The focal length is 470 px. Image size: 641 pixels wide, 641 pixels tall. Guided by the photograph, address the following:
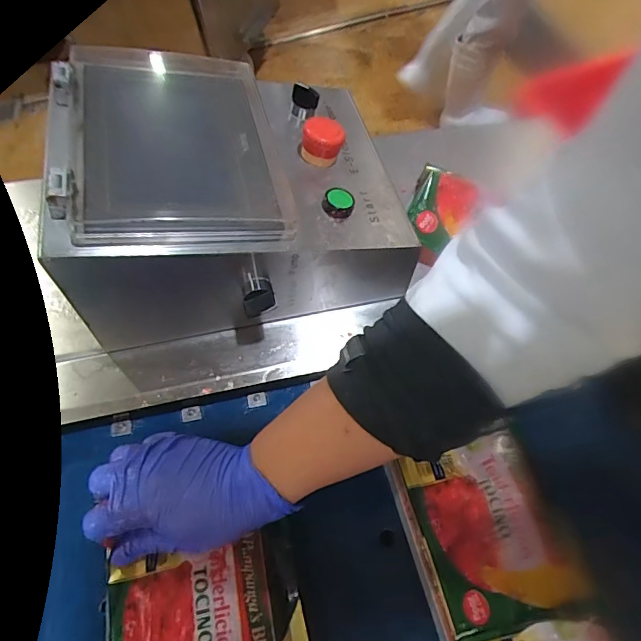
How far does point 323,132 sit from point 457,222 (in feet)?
0.575

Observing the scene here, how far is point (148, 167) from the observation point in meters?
0.429

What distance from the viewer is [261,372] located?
1.422 feet

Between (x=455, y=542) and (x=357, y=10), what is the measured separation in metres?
2.488

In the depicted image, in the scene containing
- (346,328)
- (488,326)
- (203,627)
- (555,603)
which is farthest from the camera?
(346,328)

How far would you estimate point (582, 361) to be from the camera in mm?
290

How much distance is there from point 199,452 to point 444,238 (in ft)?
1.058

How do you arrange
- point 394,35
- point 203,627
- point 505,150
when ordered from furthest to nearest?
point 394,35, point 505,150, point 203,627

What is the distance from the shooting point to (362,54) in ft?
6.701

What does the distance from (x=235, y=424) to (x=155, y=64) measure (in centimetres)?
34.9

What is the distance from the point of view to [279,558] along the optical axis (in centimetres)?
36.8

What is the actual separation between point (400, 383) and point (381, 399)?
0.64 inches

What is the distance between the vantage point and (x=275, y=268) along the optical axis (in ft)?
1.292

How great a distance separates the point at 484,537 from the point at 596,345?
18.9cm

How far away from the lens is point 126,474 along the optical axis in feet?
1.098

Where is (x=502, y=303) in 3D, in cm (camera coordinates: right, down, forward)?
(11.1, -1.0, 28.4)

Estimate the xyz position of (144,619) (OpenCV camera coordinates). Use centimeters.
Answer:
(-12.4, 21.0, 32.7)

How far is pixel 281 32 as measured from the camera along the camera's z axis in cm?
204.8

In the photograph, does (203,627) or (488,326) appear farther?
(203,627)

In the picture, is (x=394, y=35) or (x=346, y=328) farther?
(x=394, y=35)

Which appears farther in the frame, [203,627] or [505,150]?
[505,150]

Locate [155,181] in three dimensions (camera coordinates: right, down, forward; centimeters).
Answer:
(-15.6, -13.1, 43.9)

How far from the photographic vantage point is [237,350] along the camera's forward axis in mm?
439
